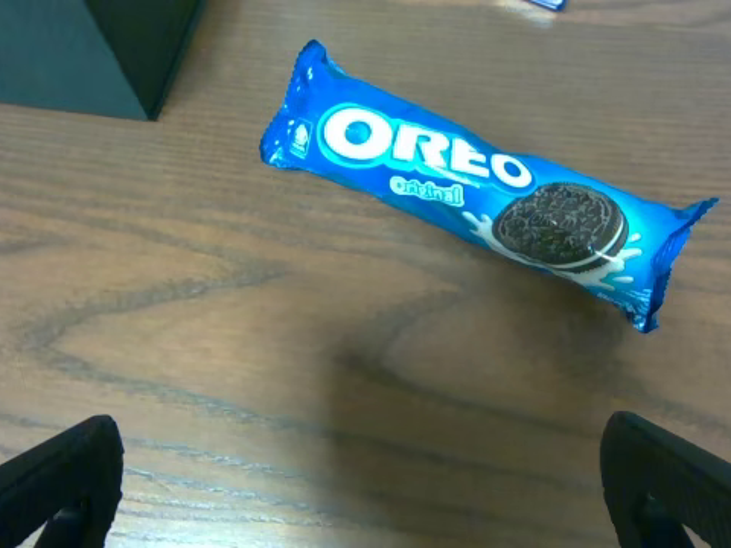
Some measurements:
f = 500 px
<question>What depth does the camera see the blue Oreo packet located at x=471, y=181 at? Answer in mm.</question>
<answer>~193 mm</answer>
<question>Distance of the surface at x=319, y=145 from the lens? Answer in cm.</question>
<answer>~21.1 cm</answer>
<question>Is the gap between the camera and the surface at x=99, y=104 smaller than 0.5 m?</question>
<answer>Yes</answer>
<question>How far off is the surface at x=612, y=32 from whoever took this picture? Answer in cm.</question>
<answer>~28.3 cm</answer>
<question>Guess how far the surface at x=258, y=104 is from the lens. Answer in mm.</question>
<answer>~258 mm</answer>
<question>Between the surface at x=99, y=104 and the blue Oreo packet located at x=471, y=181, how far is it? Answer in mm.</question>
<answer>~187 mm</answer>
